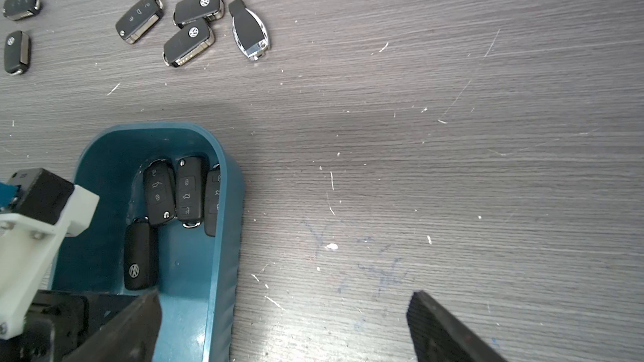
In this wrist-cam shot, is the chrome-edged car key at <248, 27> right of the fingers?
Nope.

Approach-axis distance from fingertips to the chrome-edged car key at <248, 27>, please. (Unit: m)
0.258 m.

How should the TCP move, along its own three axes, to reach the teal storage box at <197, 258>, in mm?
Left: 99 mm, then down: 117 mm, then forward: 130 mm.

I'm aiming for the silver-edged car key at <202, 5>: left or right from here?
Left.

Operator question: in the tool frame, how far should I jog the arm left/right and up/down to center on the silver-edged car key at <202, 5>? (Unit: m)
Left: 0.113 m, then up: 0.102 m.

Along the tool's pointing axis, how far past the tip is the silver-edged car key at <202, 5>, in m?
0.295 m.

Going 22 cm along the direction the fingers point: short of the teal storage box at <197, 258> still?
Nope.

